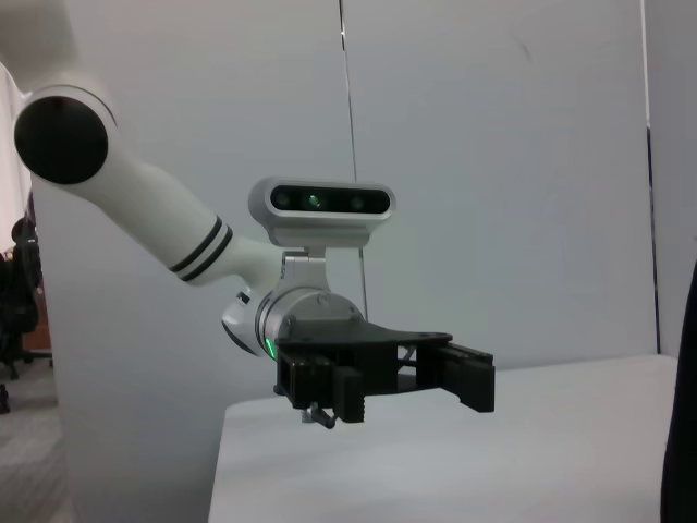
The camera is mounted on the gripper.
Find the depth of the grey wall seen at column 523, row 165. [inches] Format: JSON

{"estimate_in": 35.0}

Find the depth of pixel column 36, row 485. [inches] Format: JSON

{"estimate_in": 76.6}

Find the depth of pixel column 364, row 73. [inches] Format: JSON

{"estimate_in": 34.0}

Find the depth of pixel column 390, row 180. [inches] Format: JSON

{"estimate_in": 34.4}

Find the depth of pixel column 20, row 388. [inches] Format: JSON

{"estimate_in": 121.4}

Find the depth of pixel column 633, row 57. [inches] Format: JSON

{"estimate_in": 35.2}

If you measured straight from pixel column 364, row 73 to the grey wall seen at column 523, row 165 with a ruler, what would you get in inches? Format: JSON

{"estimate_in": 9.6}

